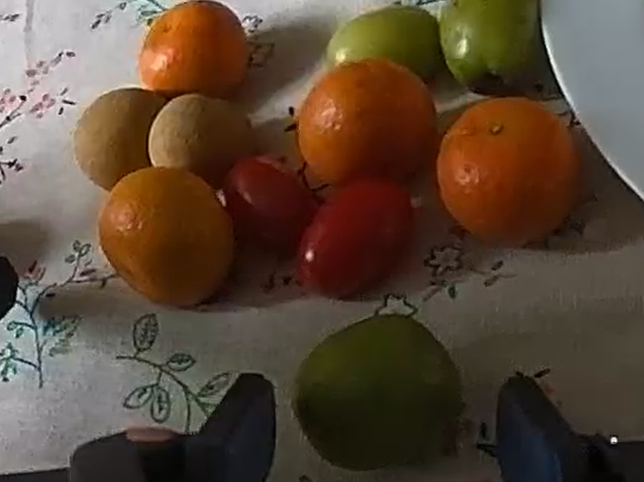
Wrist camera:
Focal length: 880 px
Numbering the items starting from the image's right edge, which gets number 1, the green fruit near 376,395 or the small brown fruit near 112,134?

the green fruit

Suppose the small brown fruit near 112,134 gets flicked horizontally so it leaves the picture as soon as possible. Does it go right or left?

left

